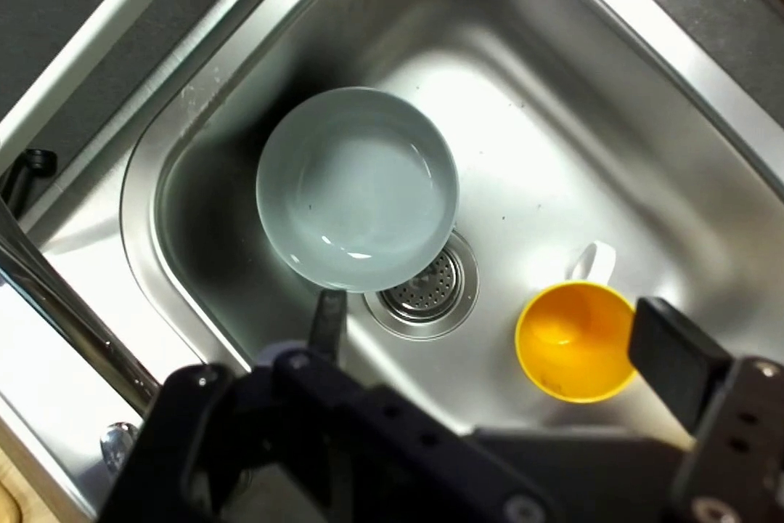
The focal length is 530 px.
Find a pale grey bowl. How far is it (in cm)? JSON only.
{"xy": [356, 188], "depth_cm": 52.2}
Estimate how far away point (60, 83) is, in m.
0.34
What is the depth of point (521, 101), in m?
0.49
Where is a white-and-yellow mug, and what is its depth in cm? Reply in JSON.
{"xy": [575, 341], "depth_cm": 50.5}
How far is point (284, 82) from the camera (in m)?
0.44
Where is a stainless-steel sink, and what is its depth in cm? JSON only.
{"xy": [693, 240], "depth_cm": 46.8}
